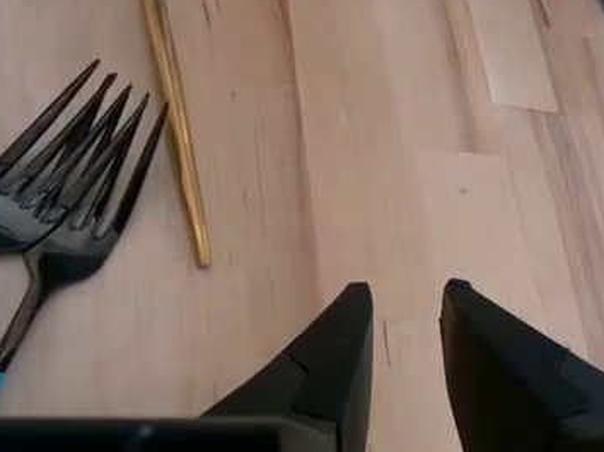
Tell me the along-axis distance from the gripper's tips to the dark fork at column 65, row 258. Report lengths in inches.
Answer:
1.3 in or so.
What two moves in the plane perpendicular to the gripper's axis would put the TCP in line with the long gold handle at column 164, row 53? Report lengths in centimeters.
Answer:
Move 7.4 cm left and 4.0 cm up.
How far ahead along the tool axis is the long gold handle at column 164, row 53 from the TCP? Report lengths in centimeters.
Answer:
That'd be 8.8 cm.
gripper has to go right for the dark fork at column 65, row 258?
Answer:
no
